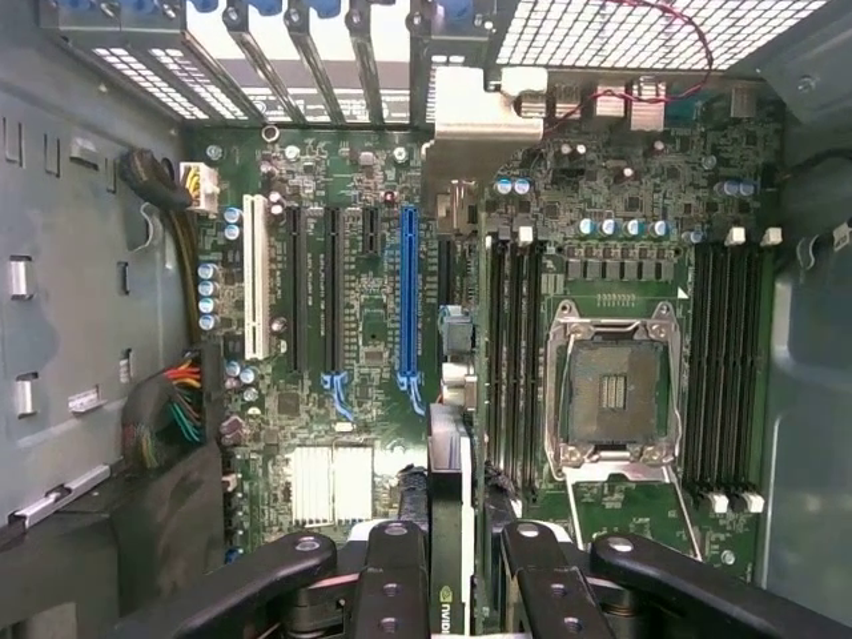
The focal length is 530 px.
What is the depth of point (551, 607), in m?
0.078
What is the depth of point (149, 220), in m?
0.237
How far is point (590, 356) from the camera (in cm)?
29.3
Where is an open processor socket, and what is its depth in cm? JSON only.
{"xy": [613, 386], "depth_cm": 29.5}
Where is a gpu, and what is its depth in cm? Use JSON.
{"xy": [447, 506], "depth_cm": 12.7}
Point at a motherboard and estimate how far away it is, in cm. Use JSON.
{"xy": [626, 187], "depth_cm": 28.7}
